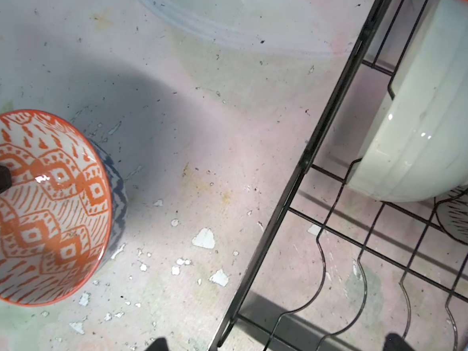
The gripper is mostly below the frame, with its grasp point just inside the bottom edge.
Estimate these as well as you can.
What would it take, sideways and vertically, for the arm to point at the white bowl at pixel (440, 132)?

8.2 cm right, then 5.4 cm up

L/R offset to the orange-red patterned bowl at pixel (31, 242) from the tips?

18.3 cm left

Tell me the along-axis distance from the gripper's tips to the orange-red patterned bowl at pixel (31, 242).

~10.3 cm

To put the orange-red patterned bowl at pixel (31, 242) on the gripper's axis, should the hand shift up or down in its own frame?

down

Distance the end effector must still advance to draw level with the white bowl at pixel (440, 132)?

~6.8 cm

